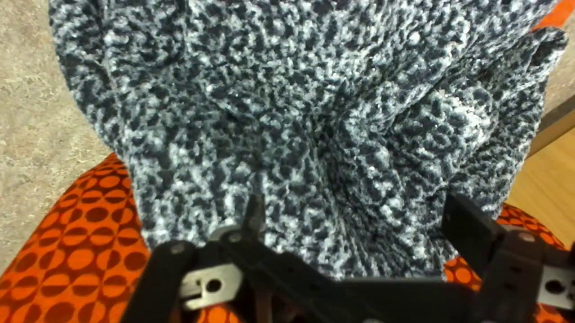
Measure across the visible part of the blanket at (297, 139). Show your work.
Physical size ≈ 37.1 cm
Edges: (102, 139), (531, 139)
Size in pixels = 531 − 102 = 429 px
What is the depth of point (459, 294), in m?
0.090
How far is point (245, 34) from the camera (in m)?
0.220
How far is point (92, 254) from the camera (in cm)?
19.8
